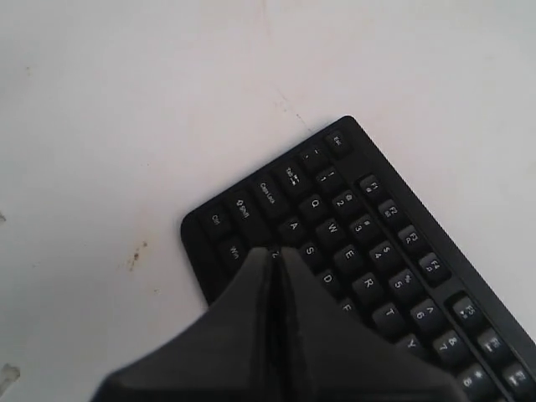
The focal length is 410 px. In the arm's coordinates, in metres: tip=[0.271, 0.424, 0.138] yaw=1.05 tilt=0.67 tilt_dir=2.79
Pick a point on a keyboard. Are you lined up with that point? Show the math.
Keyboard: at (332, 200)
Spot straight below the gripper: (295, 306)
Gap right in the image ≈ 0.024 m
Gap up in the image ≈ 0.062 m
Image right, in the arm's axes = (cos(yaw), sin(yaw)) = (cos(1.05), sin(1.05)) = (0.498, 0.867)
Image up, in the arm's axes = (-sin(yaw), cos(yaw)) = (-0.867, 0.498)
Move = gap right × image right + gap up × image up = 0.024 × (0.498, 0.867) + 0.062 × (-0.867, 0.498) = (-0.042, 0.052) m
New position = tip + move = (0.271, 0.424) + (-0.042, 0.052) = (0.229, 0.476) m
Distance to move = √((-0.042)² + 0.052²) = 0.067 m
Lined up (within 0.02 m)? 0.067 ≥ 0.02, so no
